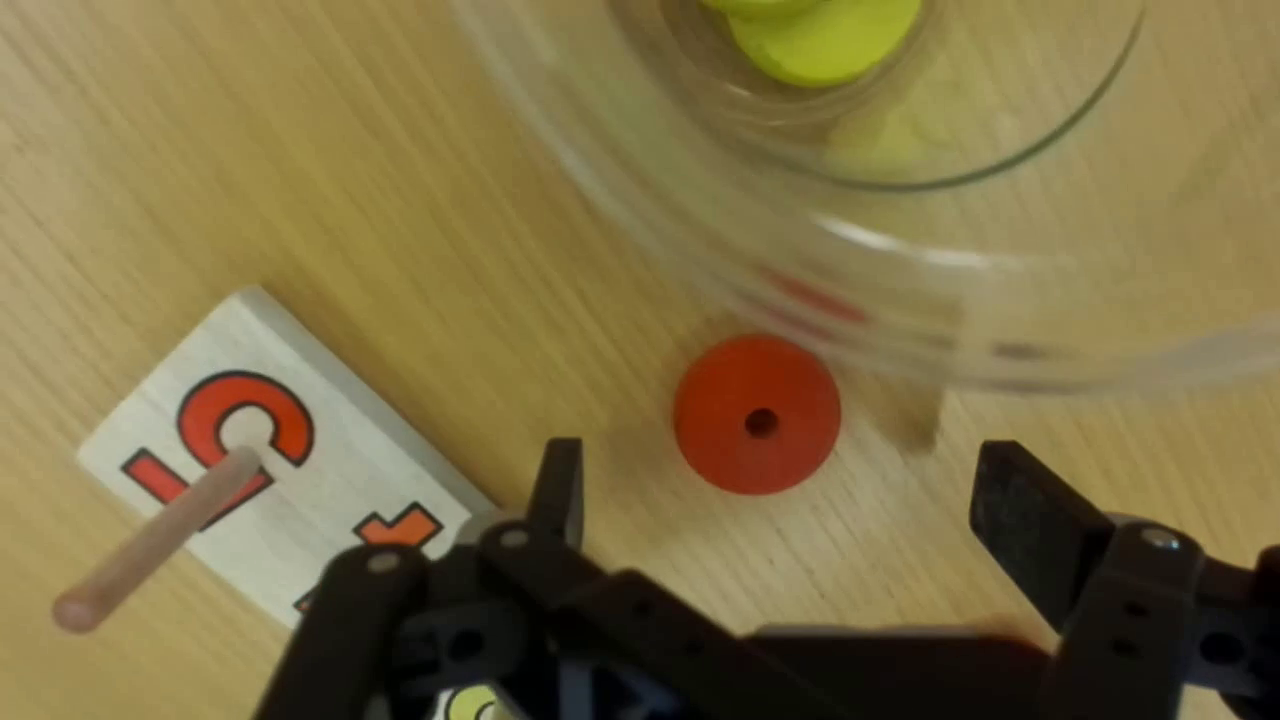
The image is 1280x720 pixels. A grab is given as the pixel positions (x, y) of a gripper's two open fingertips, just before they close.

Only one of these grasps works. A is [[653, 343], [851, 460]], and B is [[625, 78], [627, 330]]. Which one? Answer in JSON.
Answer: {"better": "A", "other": "misses"}

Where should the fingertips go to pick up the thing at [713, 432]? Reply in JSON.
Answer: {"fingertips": [[637, 461], [873, 353]]}

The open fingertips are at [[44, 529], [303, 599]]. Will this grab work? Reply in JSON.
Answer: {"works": true}

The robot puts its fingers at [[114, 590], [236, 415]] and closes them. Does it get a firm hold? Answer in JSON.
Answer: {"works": true}

